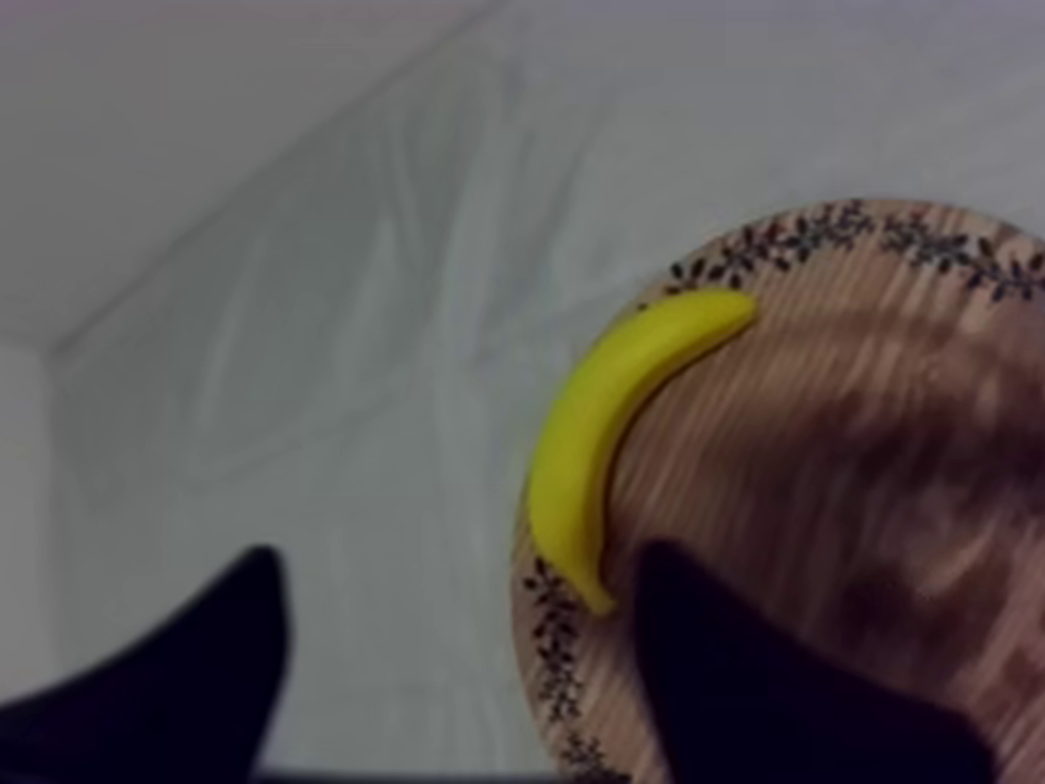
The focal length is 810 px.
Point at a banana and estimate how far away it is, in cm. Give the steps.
Location: (664, 336)
Edges: (554, 566), (686, 292)
Size in pixels = √((686 − 554)² + (566 − 292)²) = 304 px
Actual size ≈ 12.9 cm
Depth = focal length × actual size ÷ size in pixels = 810 × 12.9 ÷ 304 = 34.4 cm
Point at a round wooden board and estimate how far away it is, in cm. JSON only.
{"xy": [912, 438], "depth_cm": 28.9}
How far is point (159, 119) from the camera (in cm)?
48.6
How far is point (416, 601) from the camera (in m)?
0.42
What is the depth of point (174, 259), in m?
0.62
